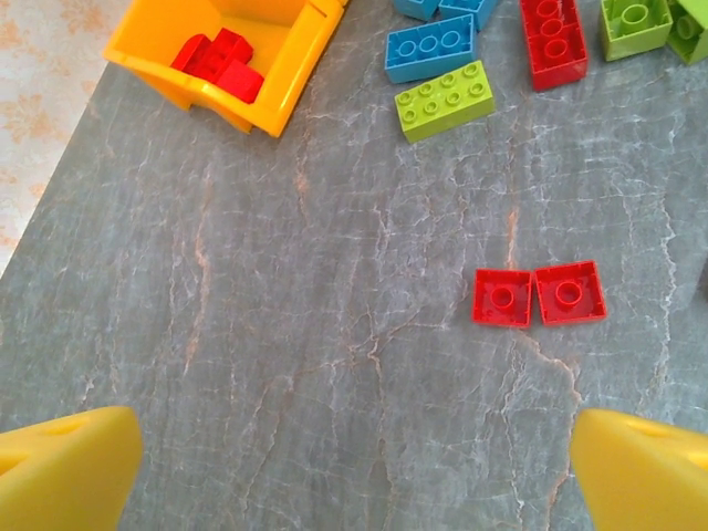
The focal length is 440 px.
In this photo, which way should my eyes move to go from the green lego at x=456, y=99 to the small red lego at x=569, y=288, left or right? Answer: right
Which way would a fan aimed from the green lego at x=456, y=99 at the small red lego at x=569, y=288 push the air, left or right as seen by the camera? Answer: right
If the photo were a map with north at the top, would the long red lego at x=556, y=49 be south of the small red lego at x=569, y=288? Answer: no
Moving your eyes upward from the bottom of the picture, which do you hit first: the green lego at x=456, y=99 or the small red lego at x=569, y=288? Answer: the small red lego
